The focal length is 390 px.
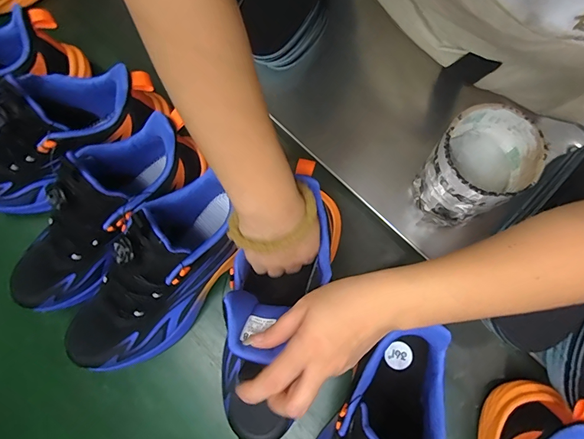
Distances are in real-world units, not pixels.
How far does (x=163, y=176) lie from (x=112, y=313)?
0.148m

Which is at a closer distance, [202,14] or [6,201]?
[202,14]

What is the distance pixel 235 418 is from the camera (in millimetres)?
377

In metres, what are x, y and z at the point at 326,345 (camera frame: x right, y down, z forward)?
(0.025, 0.089, 0.274)

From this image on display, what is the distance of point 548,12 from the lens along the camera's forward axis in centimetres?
20.1

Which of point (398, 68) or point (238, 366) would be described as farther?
point (398, 68)

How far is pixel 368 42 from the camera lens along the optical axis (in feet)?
1.705

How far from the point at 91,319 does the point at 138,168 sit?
0.568 feet

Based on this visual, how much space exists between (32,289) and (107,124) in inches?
7.52

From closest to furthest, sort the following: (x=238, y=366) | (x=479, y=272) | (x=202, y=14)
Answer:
(x=202, y=14) → (x=479, y=272) → (x=238, y=366)

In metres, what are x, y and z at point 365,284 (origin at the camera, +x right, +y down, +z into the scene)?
(0.055, 0.049, 0.289)

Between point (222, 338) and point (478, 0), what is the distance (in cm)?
39.1

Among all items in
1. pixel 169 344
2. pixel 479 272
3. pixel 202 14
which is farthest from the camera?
pixel 169 344

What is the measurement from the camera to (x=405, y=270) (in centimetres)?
28.5

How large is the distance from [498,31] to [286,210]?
189 mm

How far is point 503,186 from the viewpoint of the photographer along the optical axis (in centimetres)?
36.3

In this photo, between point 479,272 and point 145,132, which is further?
point 145,132

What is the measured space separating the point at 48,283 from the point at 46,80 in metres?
0.212

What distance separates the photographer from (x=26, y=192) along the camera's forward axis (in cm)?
45.8

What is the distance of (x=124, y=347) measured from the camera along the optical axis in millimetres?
403

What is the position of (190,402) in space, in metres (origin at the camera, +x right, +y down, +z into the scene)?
(-0.111, 0.200, 0.432)

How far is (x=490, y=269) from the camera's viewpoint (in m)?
0.258

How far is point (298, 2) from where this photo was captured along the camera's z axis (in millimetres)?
523
